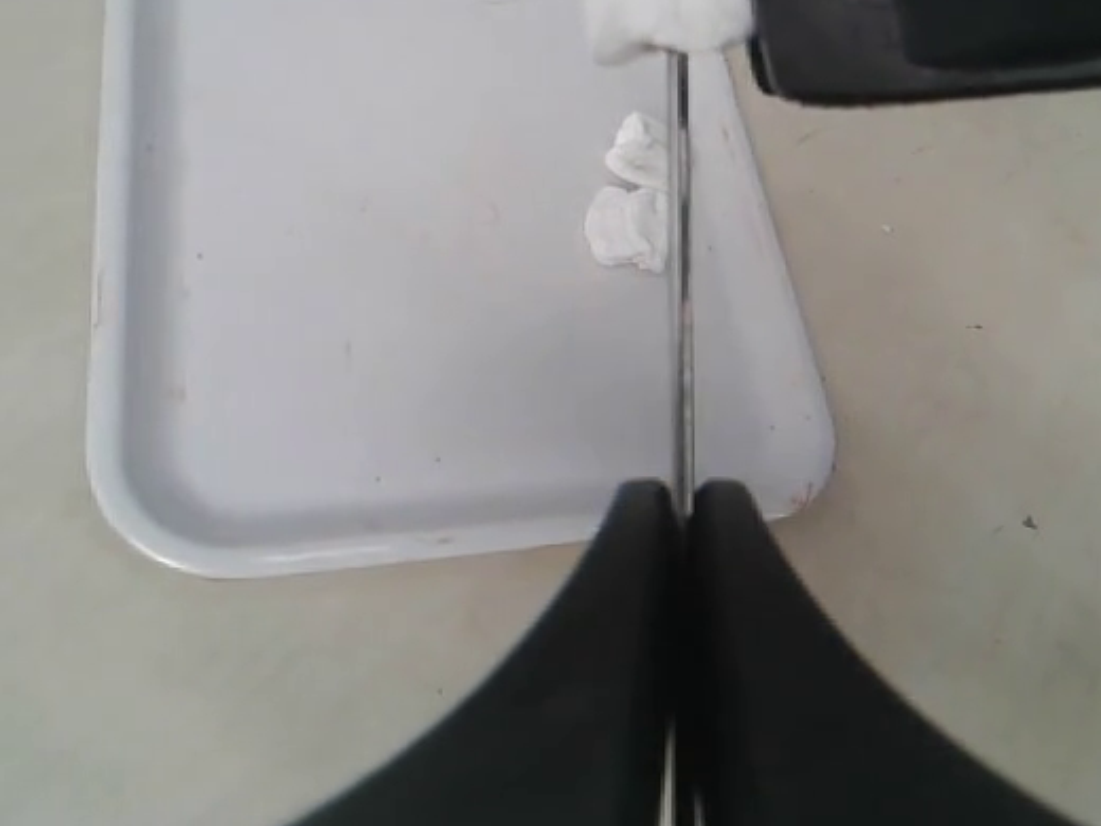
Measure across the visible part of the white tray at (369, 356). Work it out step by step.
Physical size ≈ 13.4 cm
Edges: (100, 195), (589, 195)
Size in pixels = 589 − 100 = 489 px
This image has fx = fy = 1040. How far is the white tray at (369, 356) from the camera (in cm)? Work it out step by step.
Distance = focal length × physical size / size in pixels = 1040 × 13.4 / 489 = 28.5 cm
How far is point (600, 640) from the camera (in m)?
0.082
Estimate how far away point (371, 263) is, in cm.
28.6
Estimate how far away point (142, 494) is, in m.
0.229
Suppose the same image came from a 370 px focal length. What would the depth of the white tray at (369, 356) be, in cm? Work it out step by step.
Distance = focal length × physical size / size in pixels = 370 × 13.4 / 489 = 10.1 cm
